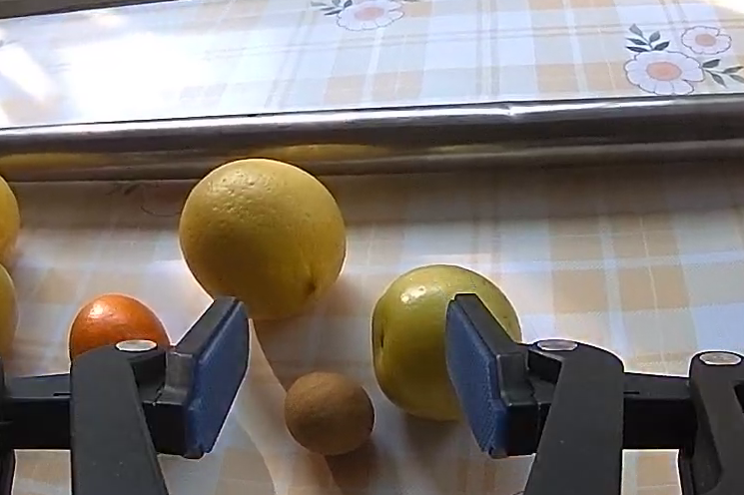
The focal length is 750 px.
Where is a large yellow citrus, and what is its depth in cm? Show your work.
Pixel: (263, 240)
Edges: (189, 195), (339, 277)
Size in the image = sqrt((339 - 189)**2 + (277 - 195)**2) = 171 px
Real size ~ 5.9 cm
Distance from the camera = focal length * real size / size in the image = 750 * 5.9 / 171 = 25.9 cm
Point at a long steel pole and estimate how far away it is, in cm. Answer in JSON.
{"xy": [382, 130], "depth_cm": 30.4}
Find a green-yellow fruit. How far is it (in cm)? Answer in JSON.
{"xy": [417, 339], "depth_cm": 20.4}
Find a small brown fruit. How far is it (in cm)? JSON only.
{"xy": [330, 411], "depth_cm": 21.0}
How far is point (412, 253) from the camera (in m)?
0.28
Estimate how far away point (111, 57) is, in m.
0.45
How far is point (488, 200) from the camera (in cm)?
29.6
